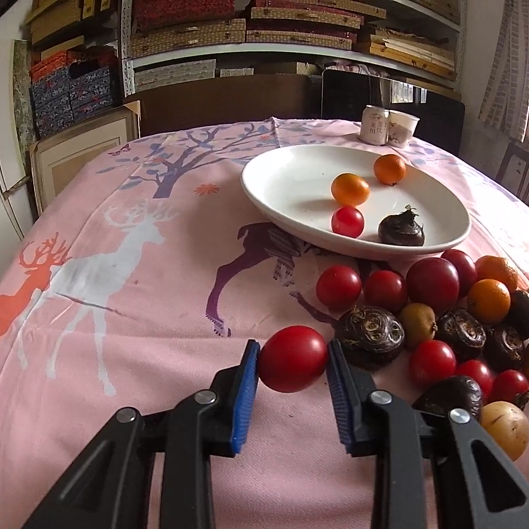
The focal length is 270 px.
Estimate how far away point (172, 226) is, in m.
0.25
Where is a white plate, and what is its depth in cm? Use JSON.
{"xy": [287, 181], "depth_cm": 30.4}
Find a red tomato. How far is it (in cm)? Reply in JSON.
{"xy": [292, 363], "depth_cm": 10.7}
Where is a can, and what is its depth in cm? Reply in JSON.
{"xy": [375, 125], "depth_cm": 49.3}
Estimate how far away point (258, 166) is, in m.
0.28
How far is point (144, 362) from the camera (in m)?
0.14
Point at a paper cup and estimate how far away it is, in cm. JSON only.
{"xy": [402, 127], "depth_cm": 49.0}
